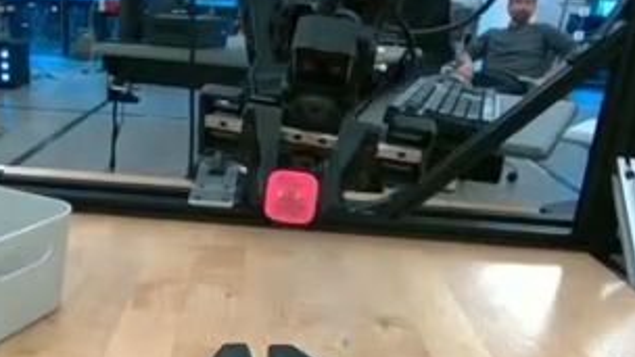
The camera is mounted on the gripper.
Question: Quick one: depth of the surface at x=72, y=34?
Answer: 424.9 cm

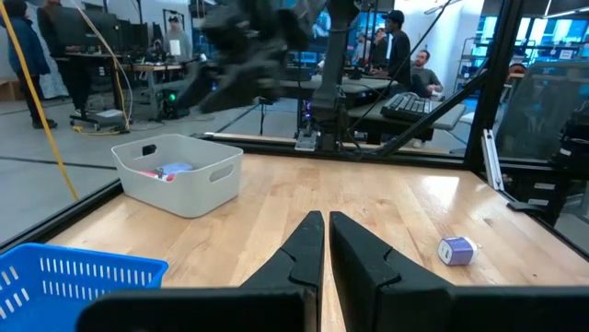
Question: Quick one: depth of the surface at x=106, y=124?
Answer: 347.7 cm

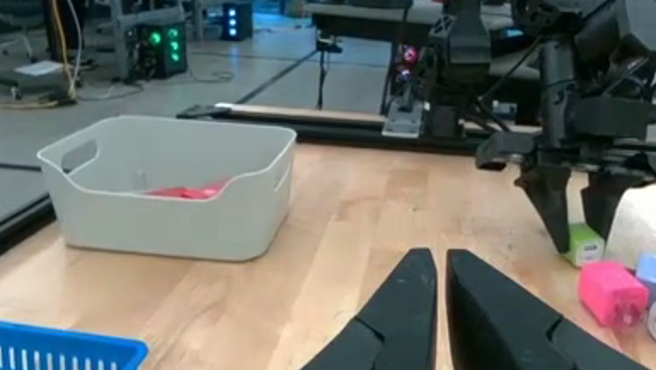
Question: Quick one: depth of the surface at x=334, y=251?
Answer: 52.6 cm

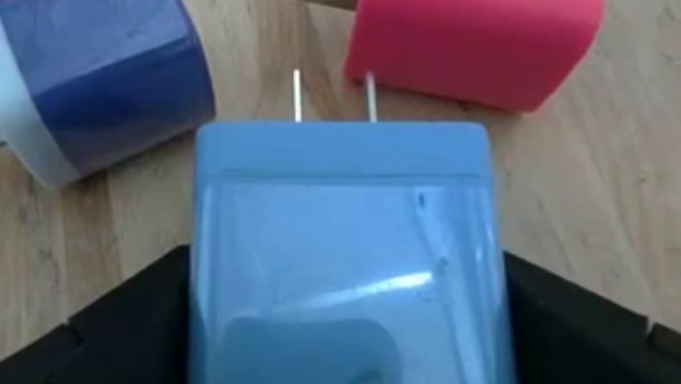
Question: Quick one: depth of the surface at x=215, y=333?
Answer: 8.0 cm

